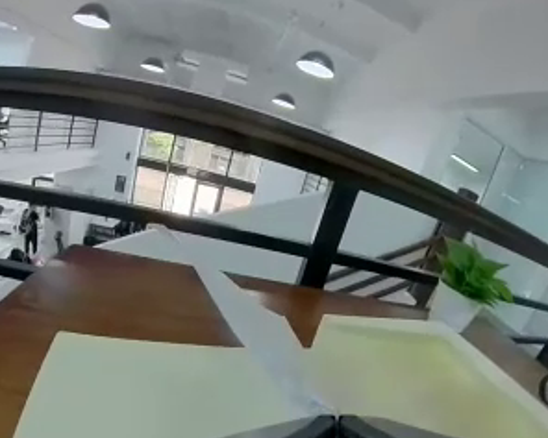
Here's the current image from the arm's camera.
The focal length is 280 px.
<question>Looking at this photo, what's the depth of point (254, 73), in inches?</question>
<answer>227.7</answer>
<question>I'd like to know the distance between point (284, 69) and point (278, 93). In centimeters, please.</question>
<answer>50.2</answer>
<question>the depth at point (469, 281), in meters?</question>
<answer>0.430</answer>
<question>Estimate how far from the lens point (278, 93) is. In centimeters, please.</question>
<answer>594.5</answer>
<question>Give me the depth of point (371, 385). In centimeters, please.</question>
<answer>27.5</answer>
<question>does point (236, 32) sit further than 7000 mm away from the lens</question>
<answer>Nope.</answer>
